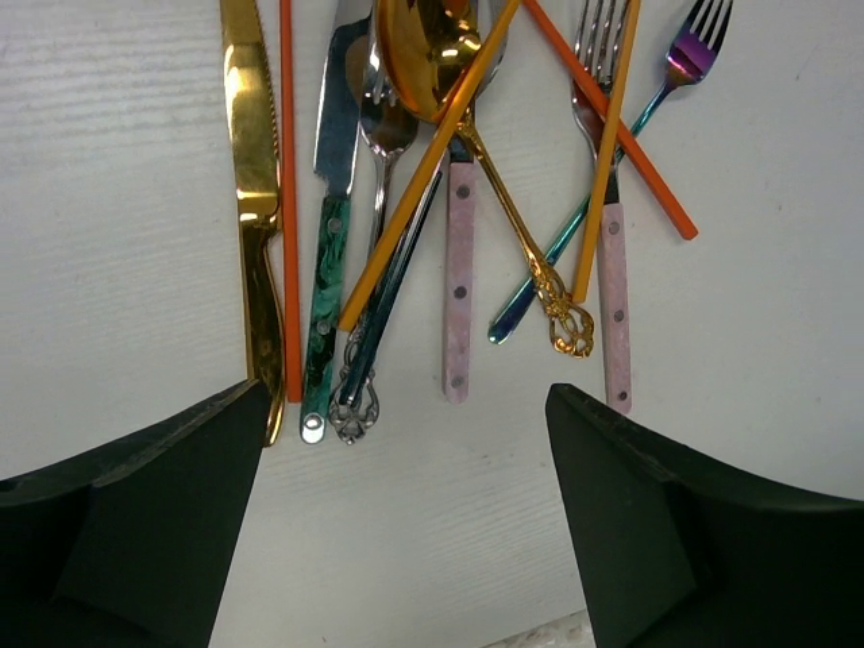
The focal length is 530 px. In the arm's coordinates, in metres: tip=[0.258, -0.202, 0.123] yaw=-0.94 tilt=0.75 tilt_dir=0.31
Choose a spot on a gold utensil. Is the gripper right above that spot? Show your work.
Gold utensil: at (247, 73)
Where the gripper would land: (353, 331)
Error right in the image ~ -0.041 m
Error up in the image ~ 0.109 m
Image right, in the arm's axes = (cos(yaw), sin(yaw)) = (cos(-0.94), sin(-0.94)) = (0.590, -0.808)
Image up, in the arm's axes = (-sin(yaw), cos(yaw)) = (0.808, 0.590)
Move = error right * image right + error up * image up = -0.041 * (0.590, -0.808) + 0.109 * (0.808, 0.590) = (0.064, 0.097) m
Target = tip + move = (0.258, -0.202) + (0.064, 0.097) = (0.322, -0.105) m
Distance to move = sqrt(0.064**2 + 0.097**2) = 0.116 m
Lined up (within 0.02 m)? 0.116 >= 0.02, so no
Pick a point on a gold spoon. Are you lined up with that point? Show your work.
Gold spoon: at (427, 37)
Where the gripper would land: (353, 331)
Error right in the image ~ 0.021 m
Error up in the image ~ 0.113 m
Image right, in the arm's axes = (cos(yaw), sin(yaw)) = (cos(-0.94), sin(-0.94)) = (0.590, -0.808)
Image up, in the arm's axes = (-sin(yaw), cos(yaw)) = (0.808, 0.590)
Move = error right * image right + error up * image up = 0.021 * (0.590, -0.808) + 0.113 * (0.808, 0.590) = (0.104, 0.050) m
Target = tip + move = (0.258, -0.202) + (0.104, 0.050) = (0.362, -0.152) m
Distance to move = sqrt(0.104**2 + 0.050**2) = 0.115 m
Lined up (within 0.02 m)? 0.115 >= 0.02, so no
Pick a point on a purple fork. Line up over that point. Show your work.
Purple fork: at (694, 50)
Where the gripper would land: (353, 331)
Error right in the image ~ 0.162 m
Error up in the image ~ 0.132 m
Image right, in the arm's axes = (cos(yaw), sin(yaw)) = (cos(-0.94), sin(-0.94)) = (0.590, -0.808)
Image up, in the arm's axes = (-sin(yaw), cos(yaw)) = (0.808, 0.590)
Move = error right * image right + error up * image up = 0.162 * (0.590, -0.808) + 0.132 * (0.808, 0.590) = (0.202, -0.053) m
Target = tip + move = (0.258, -0.202) + (0.202, -0.053) = (0.460, -0.255) m
Distance to move = sqrt(0.202**2 + (-0.053)**2) = 0.209 m
Lined up already (within 0.02 m)? 0.209 >= 0.02, so no
